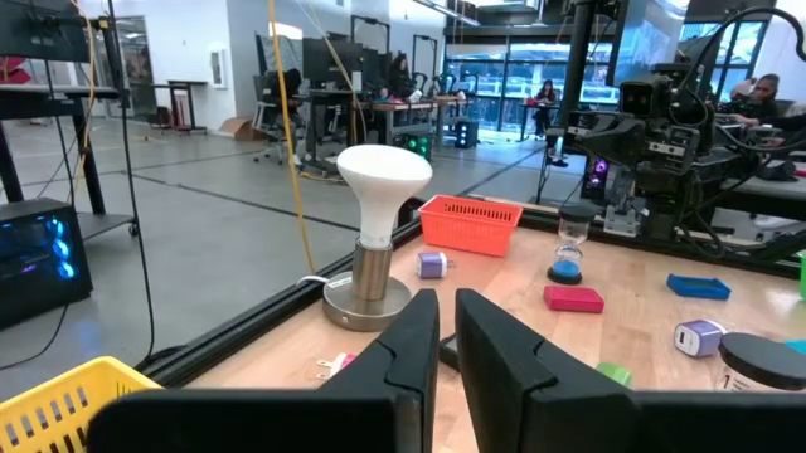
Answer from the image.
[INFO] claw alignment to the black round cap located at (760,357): 19.9 cm right, 9.7 cm down
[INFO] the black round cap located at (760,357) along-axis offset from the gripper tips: 10.4 cm
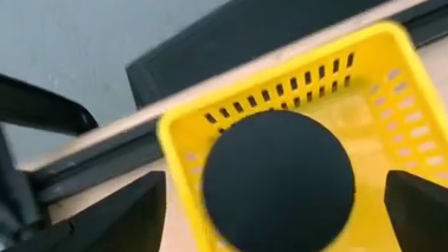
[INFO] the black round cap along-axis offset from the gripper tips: 0.9 cm
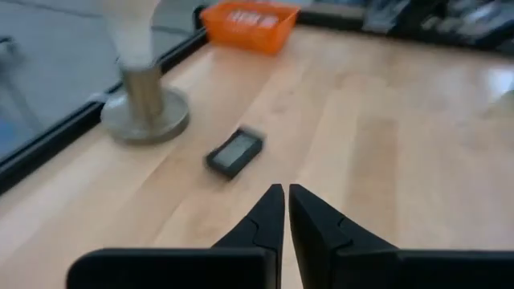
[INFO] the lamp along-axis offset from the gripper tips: 19.1 cm
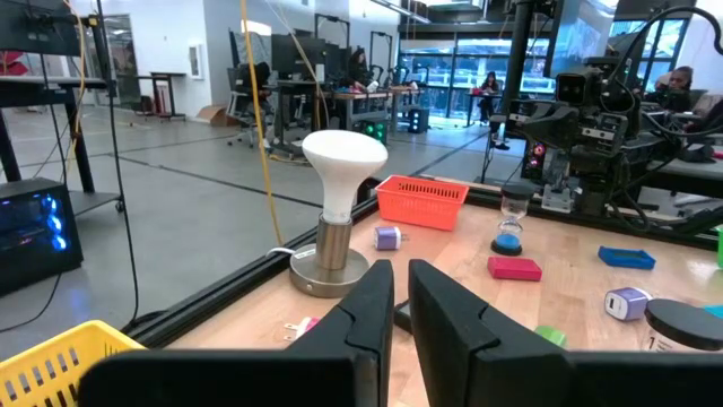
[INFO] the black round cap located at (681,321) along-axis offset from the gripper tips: 10.4 cm
